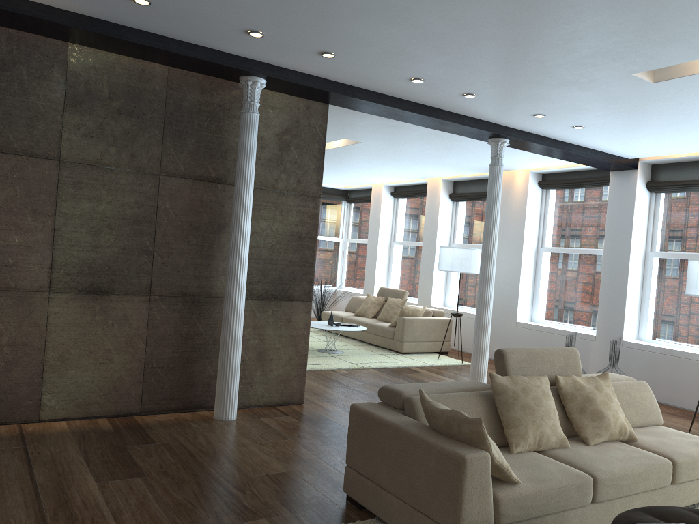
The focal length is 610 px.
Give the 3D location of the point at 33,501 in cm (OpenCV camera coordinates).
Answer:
(-171, 130, 327)

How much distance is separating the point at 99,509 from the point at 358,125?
16.5 ft

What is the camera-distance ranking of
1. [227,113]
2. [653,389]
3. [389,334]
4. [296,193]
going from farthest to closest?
[389,334] → [653,389] → [296,193] → [227,113]

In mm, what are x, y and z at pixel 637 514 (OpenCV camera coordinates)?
(1379, 1206, 2895)

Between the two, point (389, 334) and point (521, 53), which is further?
point (389, 334)

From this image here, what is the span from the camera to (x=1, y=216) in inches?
174

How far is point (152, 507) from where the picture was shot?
10.9 ft

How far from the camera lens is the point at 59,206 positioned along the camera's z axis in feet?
15.1

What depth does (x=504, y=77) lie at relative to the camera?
15.9 ft

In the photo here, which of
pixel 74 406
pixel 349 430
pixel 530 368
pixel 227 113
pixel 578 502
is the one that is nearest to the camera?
pixel 578 502

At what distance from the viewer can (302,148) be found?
18.7 feet

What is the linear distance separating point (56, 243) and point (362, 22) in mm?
2803

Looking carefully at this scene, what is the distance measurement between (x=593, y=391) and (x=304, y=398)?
293cm

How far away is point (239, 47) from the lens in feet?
15.3

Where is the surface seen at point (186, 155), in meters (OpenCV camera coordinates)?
(-1.38, -0.90, 5.11)

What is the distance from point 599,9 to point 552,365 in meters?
2.28

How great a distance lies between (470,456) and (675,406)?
18.2ft

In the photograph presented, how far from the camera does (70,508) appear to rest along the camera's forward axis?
323cm

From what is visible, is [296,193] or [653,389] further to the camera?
[653,389]

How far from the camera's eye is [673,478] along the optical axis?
3780 millimetres

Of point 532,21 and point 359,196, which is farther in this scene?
point 359,196

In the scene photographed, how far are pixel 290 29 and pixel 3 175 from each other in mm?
2332

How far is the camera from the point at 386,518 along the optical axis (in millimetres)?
3256
